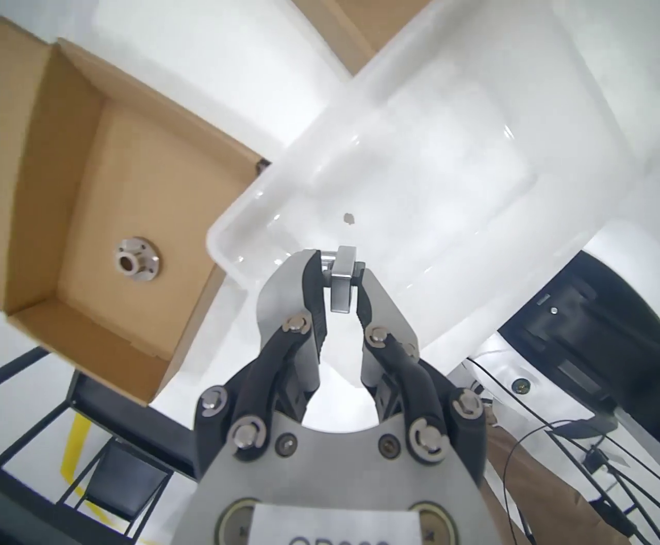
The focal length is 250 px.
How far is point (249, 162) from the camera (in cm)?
21.2
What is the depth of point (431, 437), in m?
0.059
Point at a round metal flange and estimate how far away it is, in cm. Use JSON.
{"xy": [136, 256], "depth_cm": 29.1}
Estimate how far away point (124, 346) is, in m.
0.330
